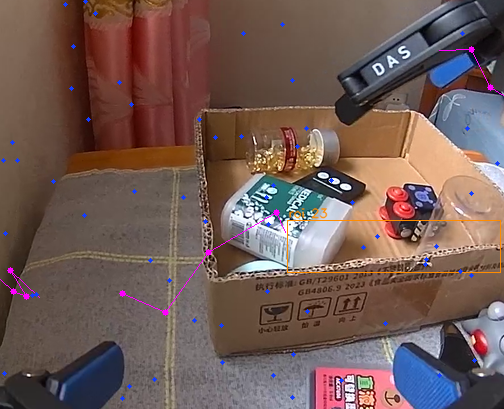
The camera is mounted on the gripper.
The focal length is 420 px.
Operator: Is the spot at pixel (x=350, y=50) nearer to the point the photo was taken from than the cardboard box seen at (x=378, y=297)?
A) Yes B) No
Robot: B)
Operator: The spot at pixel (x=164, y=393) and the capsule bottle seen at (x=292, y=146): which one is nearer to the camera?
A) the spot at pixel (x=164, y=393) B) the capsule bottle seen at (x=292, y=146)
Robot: A)
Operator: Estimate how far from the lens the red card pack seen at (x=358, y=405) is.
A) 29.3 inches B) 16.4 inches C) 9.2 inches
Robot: C)
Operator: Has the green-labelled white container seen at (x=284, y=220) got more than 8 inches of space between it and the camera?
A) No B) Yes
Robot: B)
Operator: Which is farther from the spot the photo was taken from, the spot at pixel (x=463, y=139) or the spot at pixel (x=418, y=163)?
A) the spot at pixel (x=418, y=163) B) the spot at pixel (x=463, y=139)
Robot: B)
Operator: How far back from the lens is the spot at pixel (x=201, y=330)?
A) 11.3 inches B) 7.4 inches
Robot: A)
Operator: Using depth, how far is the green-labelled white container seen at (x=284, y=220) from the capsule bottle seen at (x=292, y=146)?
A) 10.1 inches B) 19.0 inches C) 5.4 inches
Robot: C)
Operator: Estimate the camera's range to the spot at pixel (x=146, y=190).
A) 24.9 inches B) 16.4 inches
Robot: B)
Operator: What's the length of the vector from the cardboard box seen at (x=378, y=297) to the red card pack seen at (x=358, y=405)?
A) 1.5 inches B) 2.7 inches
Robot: B)
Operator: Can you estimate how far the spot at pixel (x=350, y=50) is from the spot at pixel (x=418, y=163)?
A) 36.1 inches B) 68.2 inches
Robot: A)
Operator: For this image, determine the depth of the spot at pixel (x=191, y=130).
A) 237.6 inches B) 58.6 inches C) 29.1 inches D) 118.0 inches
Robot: C)
